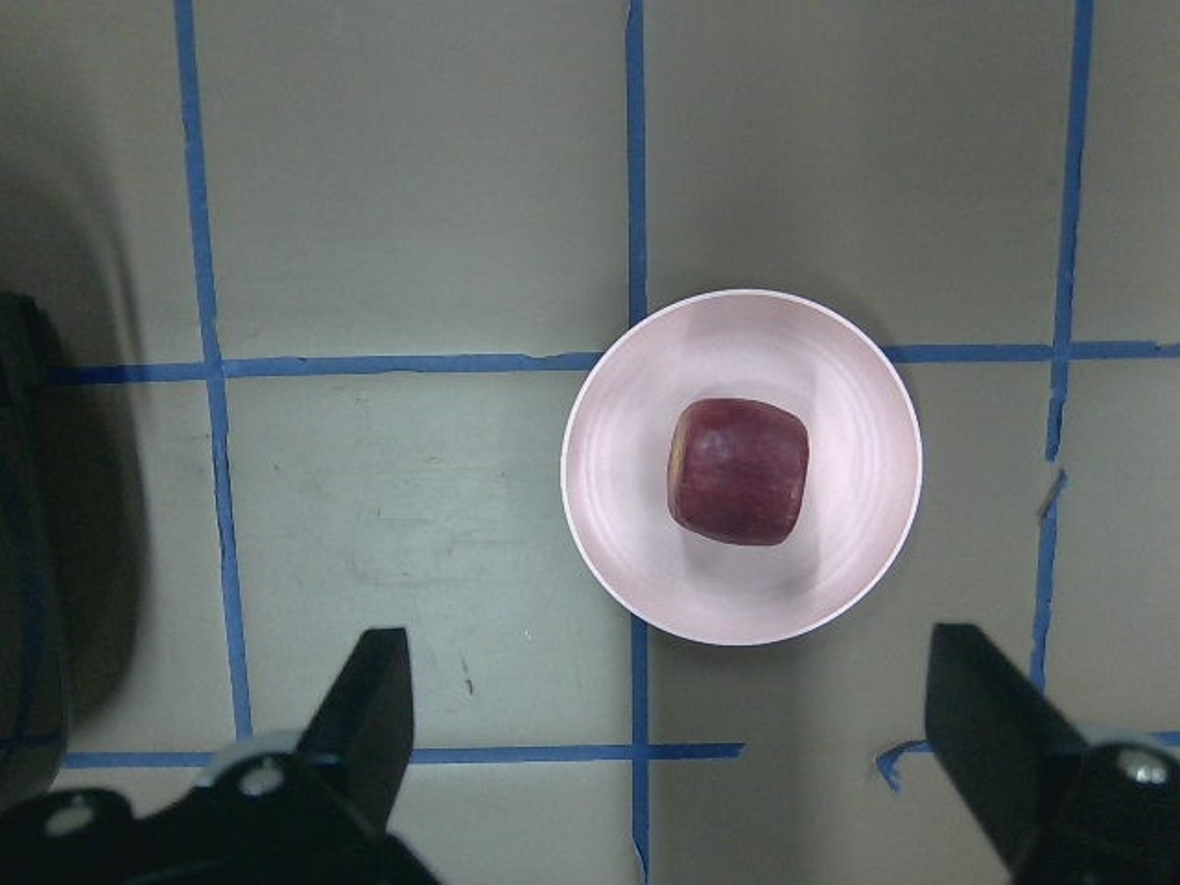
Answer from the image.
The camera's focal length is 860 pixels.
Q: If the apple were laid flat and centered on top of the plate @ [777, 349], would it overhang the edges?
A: no
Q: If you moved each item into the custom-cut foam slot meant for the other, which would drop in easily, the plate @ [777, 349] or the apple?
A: the apple
